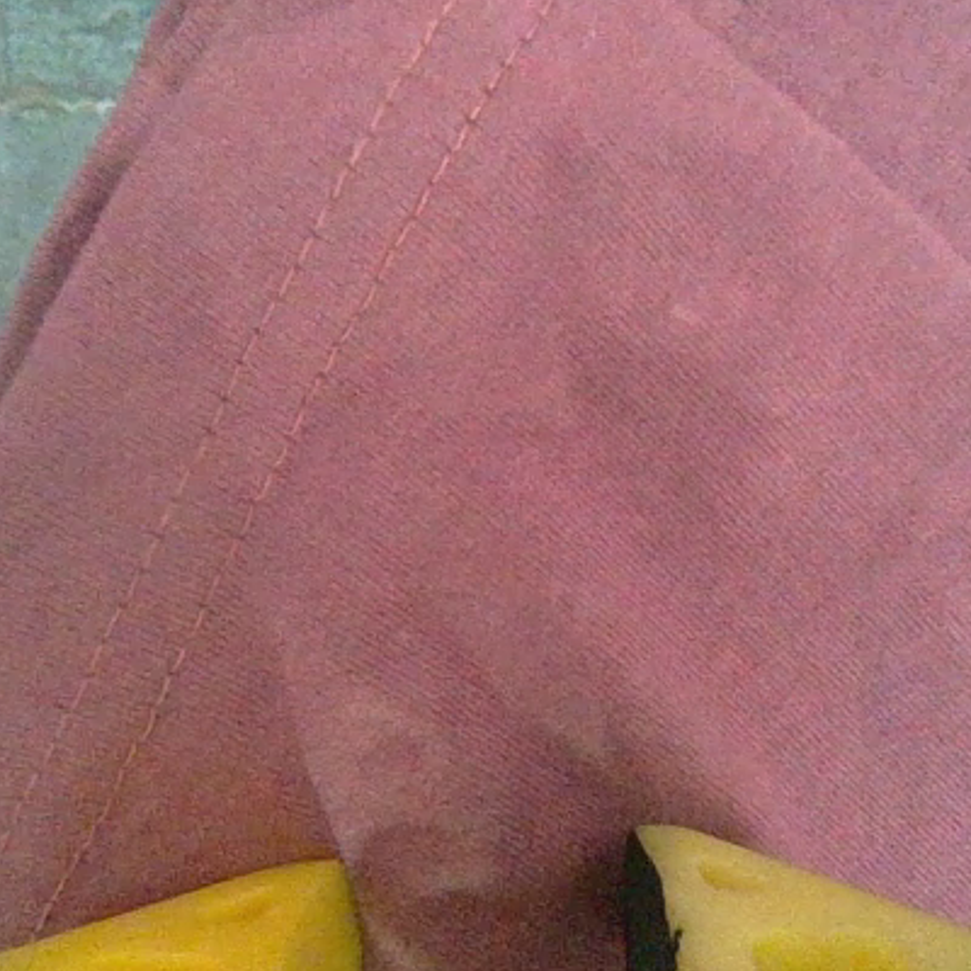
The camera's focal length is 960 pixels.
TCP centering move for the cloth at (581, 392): right by 0.009 m, up by 0.044 m
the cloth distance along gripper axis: 0.017 m
